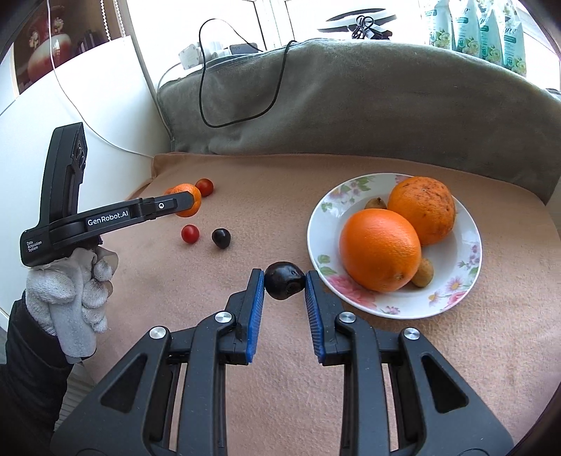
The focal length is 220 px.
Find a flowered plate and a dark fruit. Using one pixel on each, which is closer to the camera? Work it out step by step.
Flowered plate: pixel (454, 259), depth ≈ 15.3 cm
Dark fruit: pixel (285, 279), depth ≈ 11.0 cm
Depths: 11.0 < 15.3
Closer: dark fruit
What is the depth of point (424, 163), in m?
0.260
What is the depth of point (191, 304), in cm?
20.2
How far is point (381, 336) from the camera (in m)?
0.067
